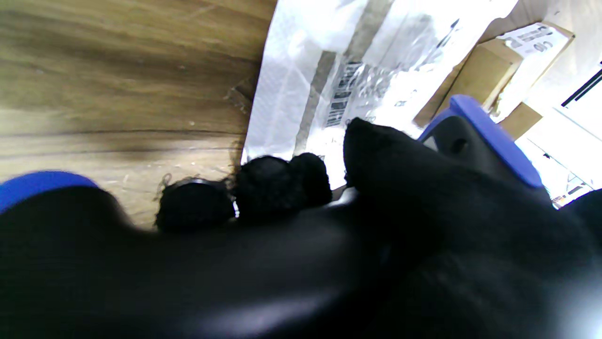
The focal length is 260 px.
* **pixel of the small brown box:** (x=498, y=66)
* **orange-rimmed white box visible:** N
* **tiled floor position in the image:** not in the image
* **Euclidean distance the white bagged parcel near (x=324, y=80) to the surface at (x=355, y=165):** 6.2 cm
